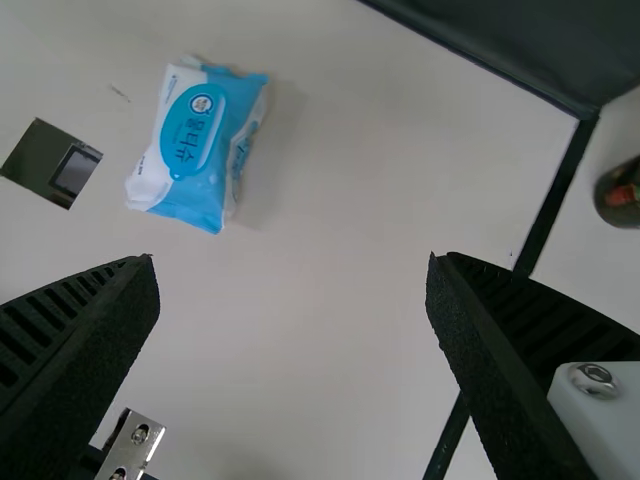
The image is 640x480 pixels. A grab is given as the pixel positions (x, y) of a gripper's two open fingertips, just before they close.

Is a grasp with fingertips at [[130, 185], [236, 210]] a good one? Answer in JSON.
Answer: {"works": false, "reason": "off_balance"}

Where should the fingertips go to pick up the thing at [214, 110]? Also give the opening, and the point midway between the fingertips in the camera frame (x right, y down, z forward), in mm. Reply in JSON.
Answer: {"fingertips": [[148, 126], [252, 153]], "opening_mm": 90, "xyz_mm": [-101, -84, 331]}

